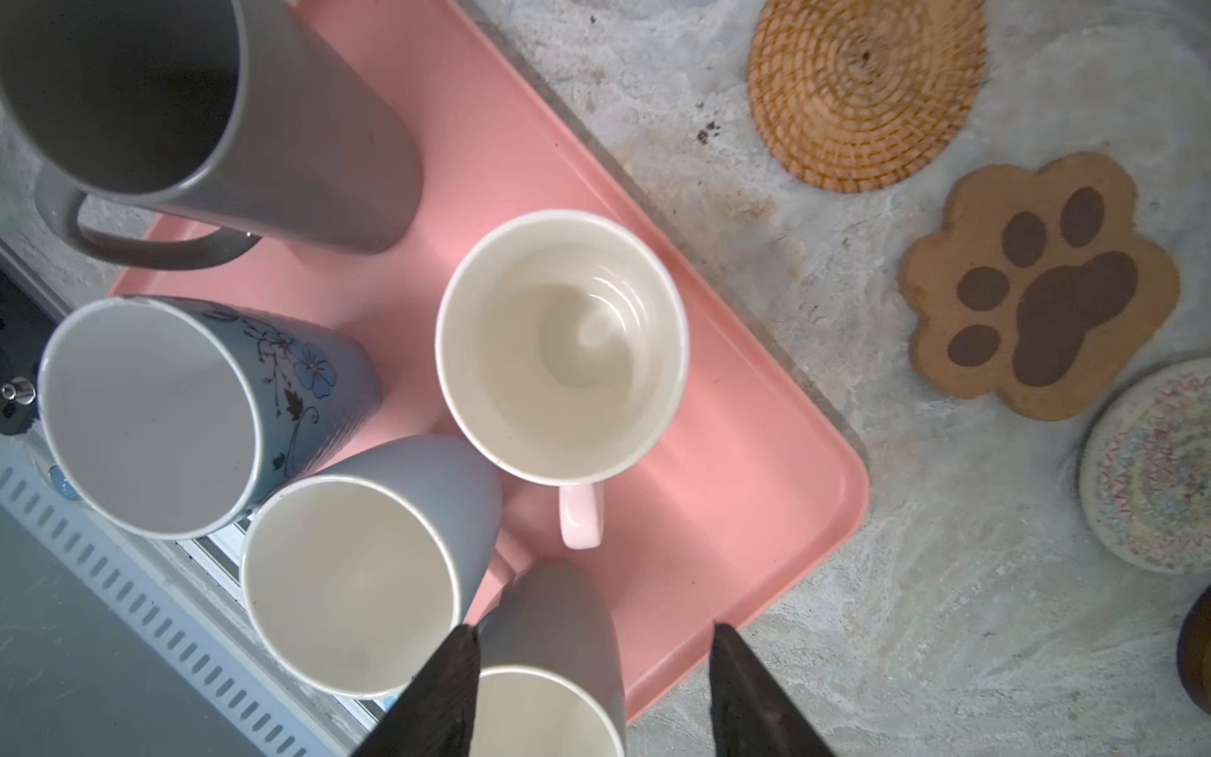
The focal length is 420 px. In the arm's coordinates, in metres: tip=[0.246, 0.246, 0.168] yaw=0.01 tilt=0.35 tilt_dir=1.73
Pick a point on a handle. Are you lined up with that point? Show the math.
Handle: at (582, 498)
Where the gripper would land: (599, 520)
Gap right in the image ~ -0.007 m
Gap up in the image ~ 0.008 m
Image right, in the arm's axes = (cos(yaw), sin(yaw)) = (cos(0.01), sin(0.01)) = (1.000, 0.010)
Image up, in the arm's axes = (-sin(yaw), cos(yaw)) = (-0.010, 1.000)
Move = gap right * image right + gap up * image up = -0.007 * (1.000, 0.010) + 0.008 * (-0.010, 1.000) = (-0.007, 0.008) m
Goal = tip + move = (0.246, 0.246) + (-0.007, 0.008) = (0.239, 0.254) m
Length of the move = sqrt((-0.007)**2 + 0.008**2) = 0.011 m
Lined up (within 0.02 m)? 0.011 < 0.02, so yes
